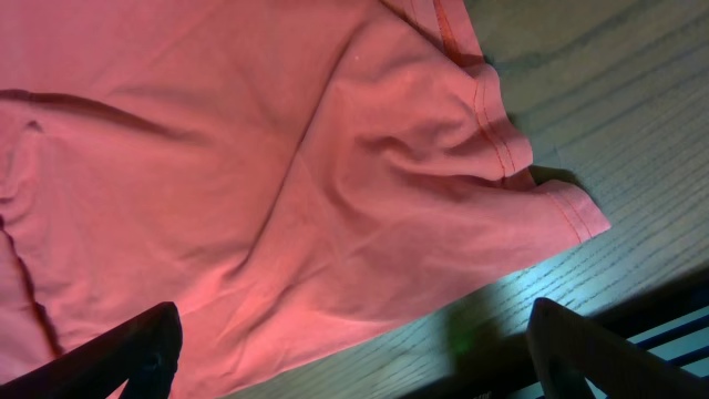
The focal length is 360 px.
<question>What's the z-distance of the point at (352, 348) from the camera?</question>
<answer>0.307 m</answer>
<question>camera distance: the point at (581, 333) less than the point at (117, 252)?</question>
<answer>Yes</answer>
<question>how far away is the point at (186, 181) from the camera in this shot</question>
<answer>0.293 m</answer>
